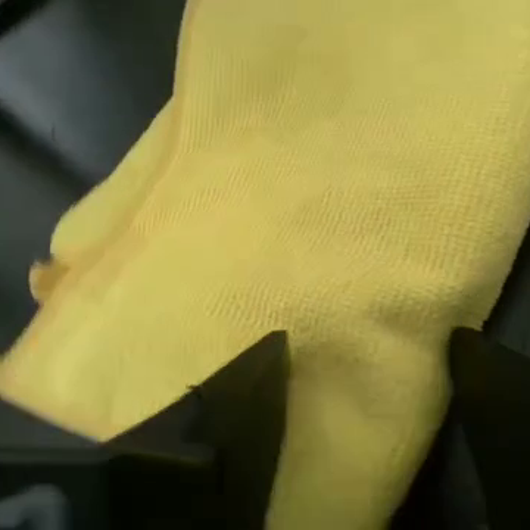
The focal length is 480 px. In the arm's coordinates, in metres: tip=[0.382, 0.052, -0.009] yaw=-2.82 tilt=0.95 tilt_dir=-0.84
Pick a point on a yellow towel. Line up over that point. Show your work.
Yellow towel: pixel (309, 211)
Spot straight below the gripper: (367, 349)
Gap right in the picture ~ -0.013 m
Gap up in the picture ~ 0.040 m
Picture right, in the arm's axes = (cos(yaw), sin(yaw)) = (cos(-2.82), sin(-2.82)) = (-0.949, -0.316)
Picture up, in the arm's axes = (-sin(yaw), cos(yaw)) = (0.316, -0.949)
Move = gap right * picture right + gap up * picture up = -0.013 * (-0.949, -0.316) + 0.040 * (0.316, -0.949) = (0.025, -0.034) m
Target = tip + move = (0.382, 0.052) + (0.025, -0.034) = (0.407, 0.018) m
Distance to move = sqrt(0.025**2 + (-0.034)**2) = 0.042 m
Lined up before moving (within 0.02 m)? 0.042 >= 0.02, so no
